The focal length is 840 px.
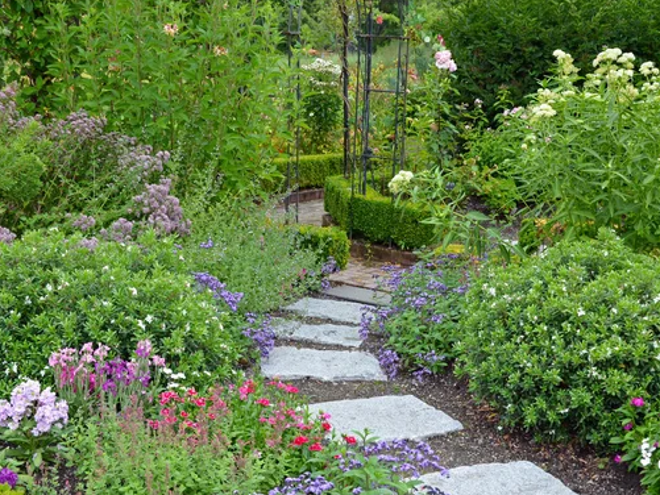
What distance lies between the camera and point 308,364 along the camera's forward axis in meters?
4.56

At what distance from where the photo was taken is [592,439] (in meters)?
3.50

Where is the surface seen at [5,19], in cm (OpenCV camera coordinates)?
(-257, -181, 663)

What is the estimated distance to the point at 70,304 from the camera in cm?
369

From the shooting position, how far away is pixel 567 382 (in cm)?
366

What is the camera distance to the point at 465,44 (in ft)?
31.5

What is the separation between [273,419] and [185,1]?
506 centimetres

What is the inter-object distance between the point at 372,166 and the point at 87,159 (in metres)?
3.29

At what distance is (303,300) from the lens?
586 centimetres

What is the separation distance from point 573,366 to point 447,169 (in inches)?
140

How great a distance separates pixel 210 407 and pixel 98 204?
284 centimetres

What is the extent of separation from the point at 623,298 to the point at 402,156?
13.3 ft

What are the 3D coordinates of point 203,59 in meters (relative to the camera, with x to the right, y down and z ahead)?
(-0.94, -1.39, 6.21)

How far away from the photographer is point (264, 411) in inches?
135

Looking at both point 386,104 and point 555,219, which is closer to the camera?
point 555,219

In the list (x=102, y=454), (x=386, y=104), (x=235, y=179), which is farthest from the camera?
(x=386, y=104)

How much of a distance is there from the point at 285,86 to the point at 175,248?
2.82 m

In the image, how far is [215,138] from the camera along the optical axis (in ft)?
20.7

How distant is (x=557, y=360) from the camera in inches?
142

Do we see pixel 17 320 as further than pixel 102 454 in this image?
Yes

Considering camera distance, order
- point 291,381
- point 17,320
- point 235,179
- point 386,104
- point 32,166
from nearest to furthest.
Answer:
point 17,320 → point 291,381 → point 32,166 → point 235,179 → point 386,104

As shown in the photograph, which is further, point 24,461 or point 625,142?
point 625,142

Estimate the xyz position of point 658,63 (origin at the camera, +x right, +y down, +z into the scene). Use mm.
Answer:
(3492, -1956, 8939)
